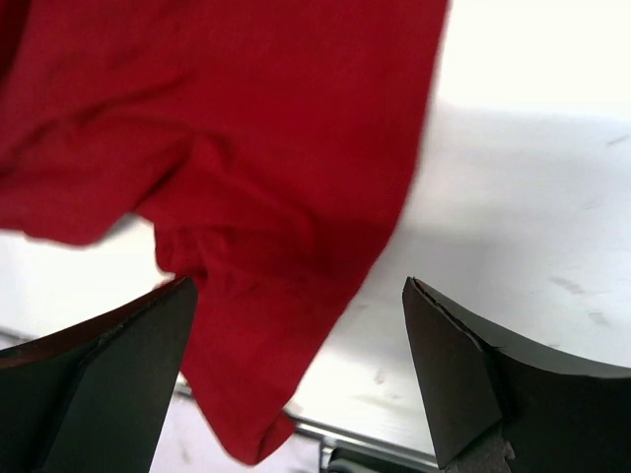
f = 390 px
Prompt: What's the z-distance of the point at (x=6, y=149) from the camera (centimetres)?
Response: About 22.8 cm.

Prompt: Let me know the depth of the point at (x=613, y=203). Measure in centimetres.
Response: 15.8 cm, roughly.

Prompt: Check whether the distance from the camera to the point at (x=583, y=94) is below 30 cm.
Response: Yes.

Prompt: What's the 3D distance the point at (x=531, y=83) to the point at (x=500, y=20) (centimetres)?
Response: approx 2.7 cm

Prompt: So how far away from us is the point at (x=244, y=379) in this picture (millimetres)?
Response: The camera is 264 mm from the point at (x=244, y=379).

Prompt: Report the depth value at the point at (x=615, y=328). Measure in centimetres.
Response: About 18.1 cm from the camera.

